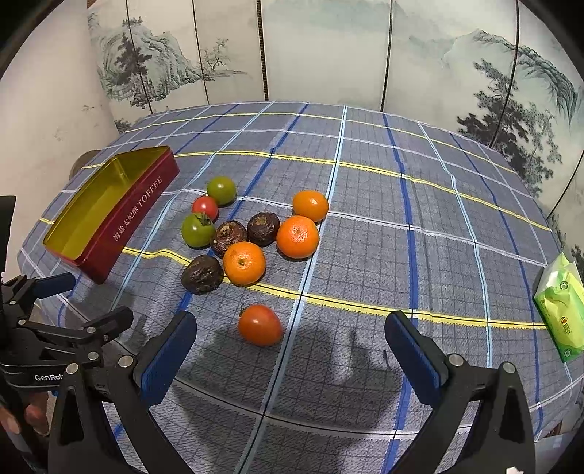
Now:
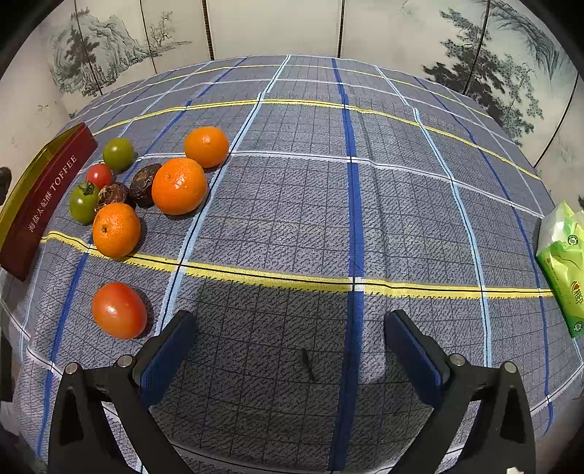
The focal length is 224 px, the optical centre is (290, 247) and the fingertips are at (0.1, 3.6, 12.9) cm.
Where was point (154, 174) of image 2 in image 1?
[274, 222]
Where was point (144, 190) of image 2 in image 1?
[266, 235]
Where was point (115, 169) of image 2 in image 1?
[219, 203]
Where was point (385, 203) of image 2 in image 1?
[430, 261]
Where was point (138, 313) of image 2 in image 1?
[277, 328]
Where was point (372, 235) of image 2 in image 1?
[423, 284]
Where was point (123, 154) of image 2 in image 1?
[230, 193]
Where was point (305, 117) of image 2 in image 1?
[374, 185]
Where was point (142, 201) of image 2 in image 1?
[261, 242]
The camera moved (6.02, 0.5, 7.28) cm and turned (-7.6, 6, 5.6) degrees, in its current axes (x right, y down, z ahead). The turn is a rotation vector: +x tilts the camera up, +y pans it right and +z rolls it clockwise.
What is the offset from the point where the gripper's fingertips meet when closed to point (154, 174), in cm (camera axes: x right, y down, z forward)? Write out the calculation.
In image 1: (274, 222)
Lens distortion: too large to triangulate
Estimated depth ≈ 14.0 cm
Right of the camera ≈ -10.3 cm
Down from the camera ≈ -5.6 cm
From the fingertips = (right, down, depth) - fingertips = (-10.3, -5.6, 14.0) - (0.1, 3.6, 12.9) = (-10.4, -9.2, 1.1) cm
If I closed now, would that point be between the fingertips? no
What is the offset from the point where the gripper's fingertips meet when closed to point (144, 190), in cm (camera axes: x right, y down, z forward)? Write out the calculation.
In image 1: (266, 235)
Lens distortion: too large to triangulate
Estimated depth ≈ 13.6 cm
Right of the camera ≈ -10.8 cm
Down from the camera ≈ -4.2 cm
From the fingertips = (right, down, depth) - fingertips = (-10.8, -4.2, 13.6) - (0.1, 3.6, 12.9) = (-10.9, -7.8, 0.7) cm
If I closed now, would that point be between the fingertips? no
